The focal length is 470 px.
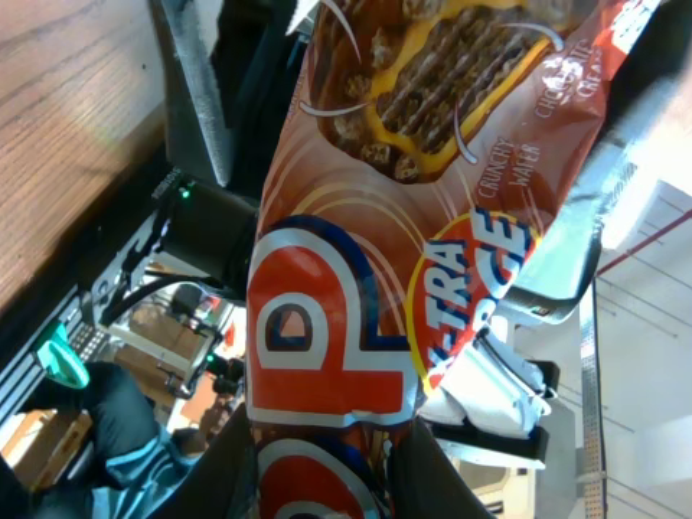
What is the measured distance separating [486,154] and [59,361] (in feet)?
0.959

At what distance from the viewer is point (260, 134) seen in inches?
6.10

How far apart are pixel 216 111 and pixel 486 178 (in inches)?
2.92

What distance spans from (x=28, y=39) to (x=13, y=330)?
16.0 cm

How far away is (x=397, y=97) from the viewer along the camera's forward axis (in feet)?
0.280

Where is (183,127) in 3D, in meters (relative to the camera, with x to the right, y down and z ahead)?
(-0.042, -0.034, 0.119)

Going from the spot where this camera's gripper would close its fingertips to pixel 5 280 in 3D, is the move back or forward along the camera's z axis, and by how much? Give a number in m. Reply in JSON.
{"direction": "forward", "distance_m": 0.137}

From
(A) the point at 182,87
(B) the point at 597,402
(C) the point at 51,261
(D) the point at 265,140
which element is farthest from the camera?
(B) the point at 597,402

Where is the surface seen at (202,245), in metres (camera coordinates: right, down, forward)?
(-0.104, -0.010, 0.331)

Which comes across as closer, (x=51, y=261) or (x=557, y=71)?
(x=557, y=71)

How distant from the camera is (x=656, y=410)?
119.36 inches

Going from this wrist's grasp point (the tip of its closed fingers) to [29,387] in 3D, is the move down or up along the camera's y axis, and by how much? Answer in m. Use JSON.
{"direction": "down", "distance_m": 0.045}

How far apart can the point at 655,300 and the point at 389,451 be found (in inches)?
156.14

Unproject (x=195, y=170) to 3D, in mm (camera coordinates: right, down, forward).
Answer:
(-45, -26, 136)

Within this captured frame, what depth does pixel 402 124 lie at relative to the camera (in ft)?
0.280

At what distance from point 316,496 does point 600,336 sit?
12.713 ft

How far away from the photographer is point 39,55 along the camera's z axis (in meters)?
0.179

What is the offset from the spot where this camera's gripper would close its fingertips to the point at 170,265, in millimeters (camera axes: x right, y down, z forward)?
(-123, -29, 245)

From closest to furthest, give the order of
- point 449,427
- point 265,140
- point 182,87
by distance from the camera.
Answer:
1. point 182,87
2. point 265,140
3. point 449,427

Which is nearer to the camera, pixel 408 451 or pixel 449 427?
pixel 408 451

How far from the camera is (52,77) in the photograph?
19.3 cm

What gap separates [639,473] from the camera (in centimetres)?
286.3

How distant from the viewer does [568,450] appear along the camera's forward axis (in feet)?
10.094

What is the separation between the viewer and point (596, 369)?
3.279 m

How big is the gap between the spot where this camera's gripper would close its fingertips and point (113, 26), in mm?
221

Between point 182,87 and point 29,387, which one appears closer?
point 182,87

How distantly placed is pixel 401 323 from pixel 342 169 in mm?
29
